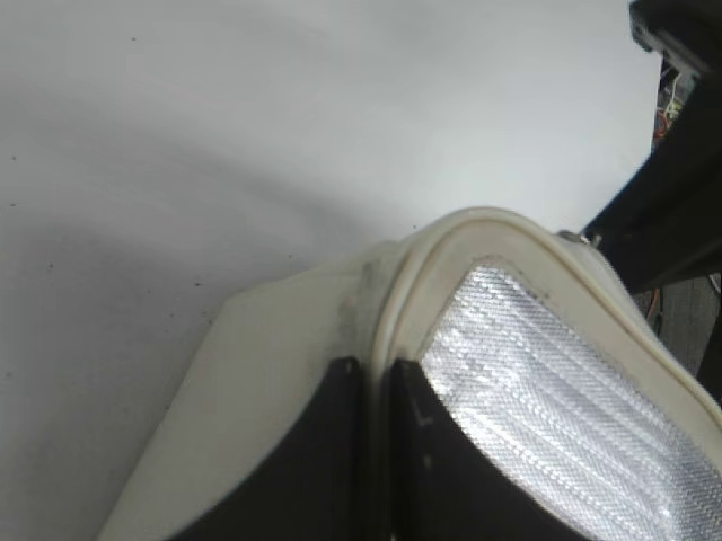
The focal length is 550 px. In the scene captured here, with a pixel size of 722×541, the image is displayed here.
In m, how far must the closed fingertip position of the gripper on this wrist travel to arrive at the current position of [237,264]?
0.163

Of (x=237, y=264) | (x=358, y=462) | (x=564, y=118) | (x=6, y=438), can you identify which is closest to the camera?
(x=358, y=462)

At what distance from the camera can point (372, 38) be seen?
321 millimetres

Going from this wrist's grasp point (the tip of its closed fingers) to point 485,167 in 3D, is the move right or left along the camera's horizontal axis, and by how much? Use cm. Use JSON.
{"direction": "right", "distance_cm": 7.3}

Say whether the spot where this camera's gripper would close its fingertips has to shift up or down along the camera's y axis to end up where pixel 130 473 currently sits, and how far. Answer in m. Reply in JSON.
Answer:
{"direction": "down", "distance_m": 0.062}

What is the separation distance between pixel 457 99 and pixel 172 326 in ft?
0.687

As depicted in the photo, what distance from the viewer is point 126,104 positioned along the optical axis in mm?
262

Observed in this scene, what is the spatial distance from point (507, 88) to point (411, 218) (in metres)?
0.115

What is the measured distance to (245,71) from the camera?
288 millimetres

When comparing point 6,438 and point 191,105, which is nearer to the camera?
point 6,438

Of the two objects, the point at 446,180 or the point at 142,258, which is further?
the point at 446,180

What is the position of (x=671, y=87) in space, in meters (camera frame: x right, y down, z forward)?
(0.231, -0.122, 0.416)

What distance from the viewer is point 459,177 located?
32.8cm

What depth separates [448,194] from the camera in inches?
12.74

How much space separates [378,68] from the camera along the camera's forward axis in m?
0.319

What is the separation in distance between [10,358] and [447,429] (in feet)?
0.689

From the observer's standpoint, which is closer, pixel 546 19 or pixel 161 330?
pixel 161 330

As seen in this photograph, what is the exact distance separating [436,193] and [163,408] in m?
0.182

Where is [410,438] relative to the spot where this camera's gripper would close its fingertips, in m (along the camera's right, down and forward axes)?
(0.005, -0.003, -0.035)

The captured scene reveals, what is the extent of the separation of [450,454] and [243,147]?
22.7 centimetres

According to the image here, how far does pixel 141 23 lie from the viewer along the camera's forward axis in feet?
0.890

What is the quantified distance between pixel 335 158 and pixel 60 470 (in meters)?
0.191

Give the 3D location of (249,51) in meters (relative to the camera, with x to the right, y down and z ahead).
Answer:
(-0.058, -0.105, 0.291)

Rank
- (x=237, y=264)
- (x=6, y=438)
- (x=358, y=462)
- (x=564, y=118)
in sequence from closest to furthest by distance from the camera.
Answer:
(x=358, y=462) → (x=6, y=438) → (x=237, y=264) → (x=564, y=118)

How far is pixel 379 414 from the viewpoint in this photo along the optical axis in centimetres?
10.4

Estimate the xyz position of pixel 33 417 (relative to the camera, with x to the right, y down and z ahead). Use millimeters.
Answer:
(-133, 67, 227)

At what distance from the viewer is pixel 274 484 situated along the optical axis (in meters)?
0.074
